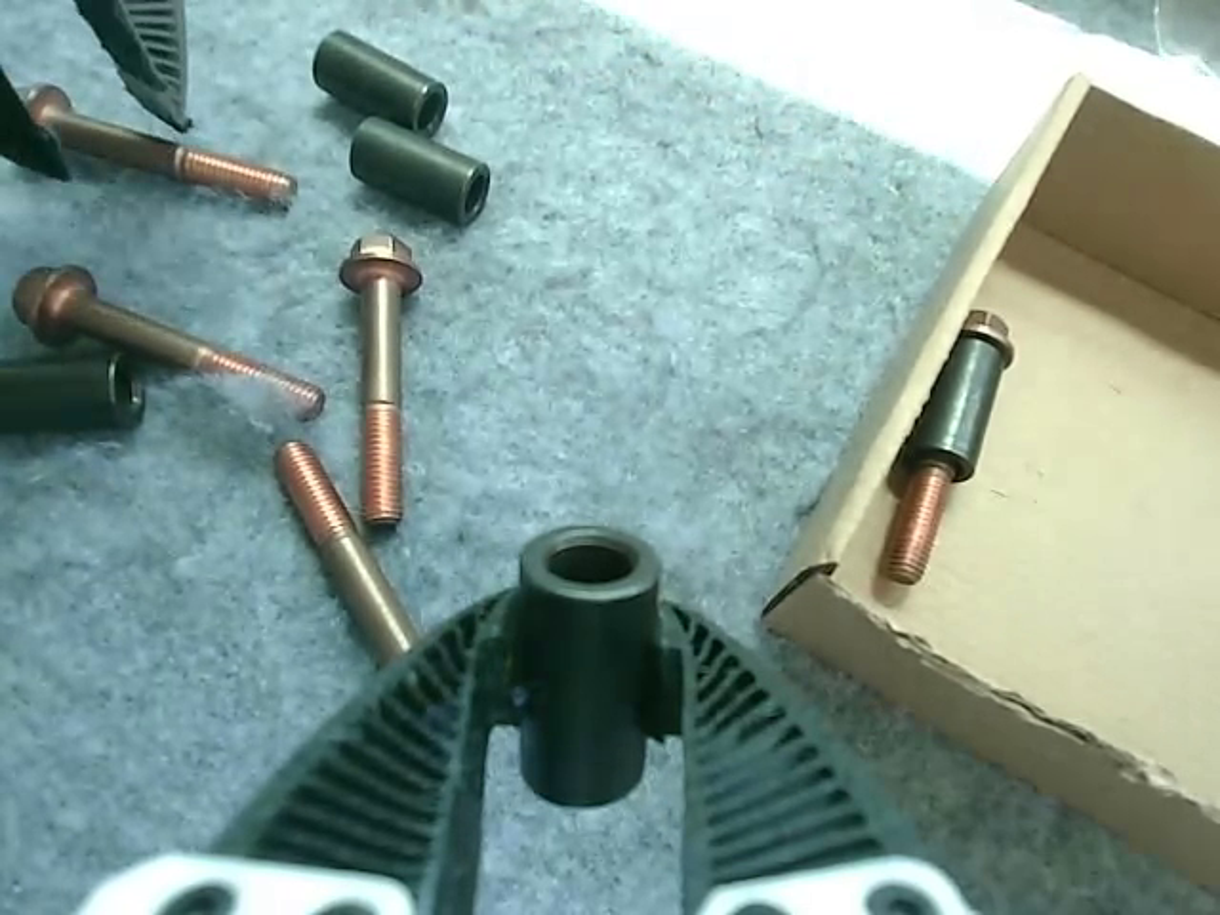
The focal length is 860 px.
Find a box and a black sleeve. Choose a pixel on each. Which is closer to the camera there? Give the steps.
Box: pixel (1146, 628), depth ≈ 21.3 cm
Black sleeve: pixel (584, 668), depth ≈ 11.1 cm
Depths: 11.1 < 21.3
Closer to the camera: black sleeve
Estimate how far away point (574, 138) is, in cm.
25.7
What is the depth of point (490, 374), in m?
0.224
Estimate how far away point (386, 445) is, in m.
0.206
